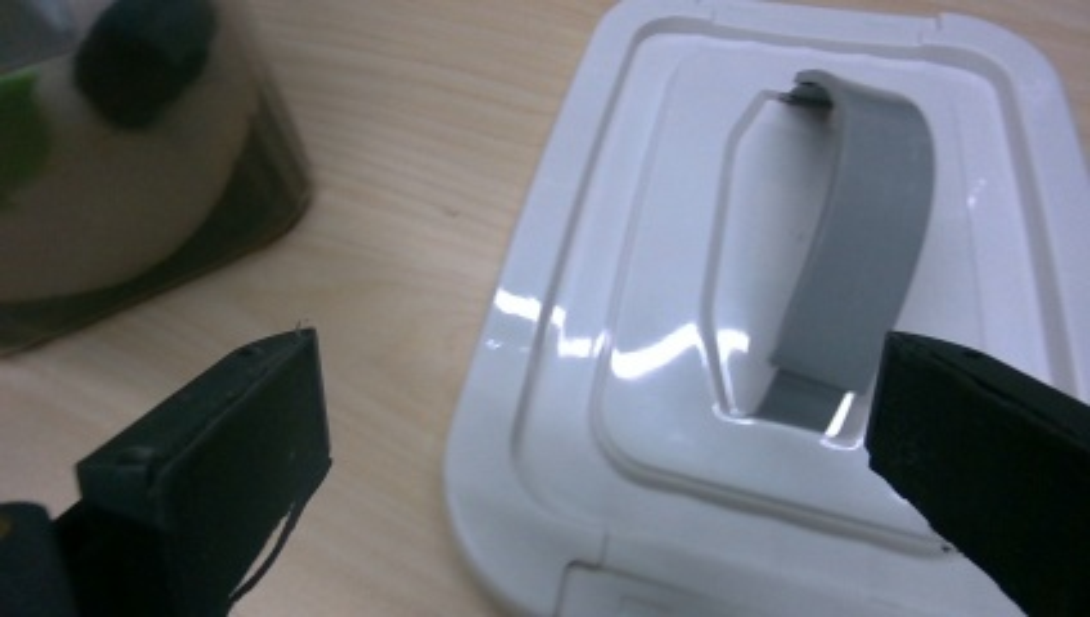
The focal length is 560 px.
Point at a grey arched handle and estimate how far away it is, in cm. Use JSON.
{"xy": [849, 294], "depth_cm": 13.1}
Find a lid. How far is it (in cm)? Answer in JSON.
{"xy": [656, 494], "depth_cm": 14.7}
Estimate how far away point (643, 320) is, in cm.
17.1
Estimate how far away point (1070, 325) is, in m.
0.155
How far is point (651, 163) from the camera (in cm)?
20.3
